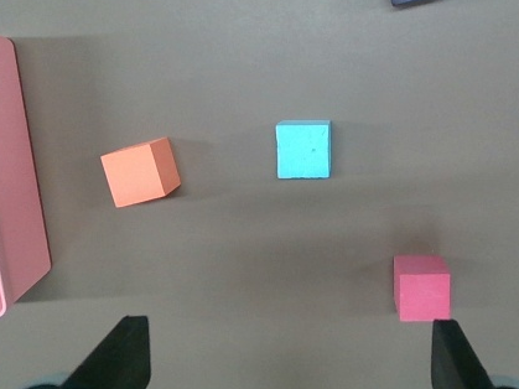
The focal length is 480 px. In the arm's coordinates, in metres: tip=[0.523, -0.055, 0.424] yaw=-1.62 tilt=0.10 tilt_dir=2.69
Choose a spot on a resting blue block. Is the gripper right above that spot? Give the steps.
Resting blue block: at (301, 139)
Going straight down, the gripper lands at: (327, 144)
Offset right in the picture: about -0.027 m
Offset up in the picture: about 0.007 m
Picture right, in the arm's axes = (cos(yaw), sin(yaw)) = (cos(-1.62), sin(-1.62)) = (-0.049, -0.999)
Picture up, in the arm's axes = (-sin(yaw), cos(yaw)) = (0.999, -0.049)
Move = offset right * picture right + offset up * picture up = -0.027 * (-0.049, -0.999) + 0.007 * (0.999, -0.049) = (0.008, 0.027) m
Goal = tip + move = (0.523, -0.055) + (0.008, 0.027) = (0.531, -0.028) m
Length of the move = sqrt(0.008^2 + 0.027^2) = 0.028 m
Lined up (within 0.02 m)? 0.028 >= 0.02, so no
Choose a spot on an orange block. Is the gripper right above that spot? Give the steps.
Orange block: at (141, 174)
Going straight down, the gripper lands at: (327, 144)
Offset right in the picture: about -0.209 m
Offset up in the picture: about -0.030 m
Picture right, in the arm's axes = (cos(yaw), sin(yaw)) = (cos(-1.62), sin(-1.62)) = (-0.049, -0.999)
Picture up, in the arm's axes = (-sin(yaw), cos(yaw)) = (0.999, -0.049)
Move = offset right * picture right + offset up * picture up = -0.209 * (-0.049, -0.999) + (-0.030) * (0.999, -0.049) = (-0.020, 0.210) m
Goal = tip + move = (0.523, -0.055) + (-0.020, 0.210) = (0.503, 0.155) m
Length of the move = sqrt((-0.020)^2 + 0.210^2) = 0.211 m
Lined up (within 0.02 m)? 0.211 >= 0.02, so no
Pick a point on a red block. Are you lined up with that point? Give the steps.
Red block: at (423, 278)
Going straight down, the gripper lands at: (327, 144)
Offset right in the picture: about 0.108 m
Offset up in the picture: about -0.157 m
Picture right, in the arm's axes = (cos(yaw), sin(yaw)) = (cos(-1.62), sin(-1.62)) = (-0.049, -0.999)
Picture up, in the arm's axes = (-sin(yaw), cos(yaw)) = (0.999, -0.049)
Move = offset right * picture right + offset up * picture up = 0.108 * (-0.049, -0.999) + (-0.157) * (0.999, -0.049) = (-0.162, -0.100) m
Goal = tip + move = (0.523, -0.055) + (-0.162, -0.100) = (0.361, -0.155) m
Length of the move = sqrt((-0.162)^2 + (-0.100)^2) = 0.190 m
Lined up (within 0.02 m)? 0.190 >= 0.02, so no
